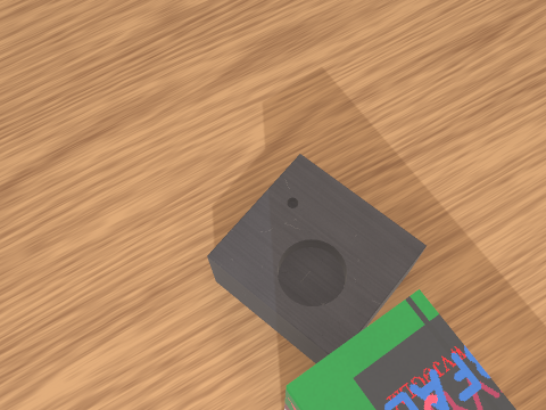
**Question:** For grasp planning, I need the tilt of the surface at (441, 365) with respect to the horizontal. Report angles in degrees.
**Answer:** 0

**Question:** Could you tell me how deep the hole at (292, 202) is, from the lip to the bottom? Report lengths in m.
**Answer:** 0.004

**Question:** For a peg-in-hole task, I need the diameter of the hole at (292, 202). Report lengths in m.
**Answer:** 0.006

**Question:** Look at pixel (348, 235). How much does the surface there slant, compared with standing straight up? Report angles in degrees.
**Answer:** 90

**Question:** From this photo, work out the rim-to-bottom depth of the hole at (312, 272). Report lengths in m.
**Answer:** 0.011

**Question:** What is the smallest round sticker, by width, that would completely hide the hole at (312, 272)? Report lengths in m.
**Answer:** 0.032

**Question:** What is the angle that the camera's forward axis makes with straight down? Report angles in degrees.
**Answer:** 23

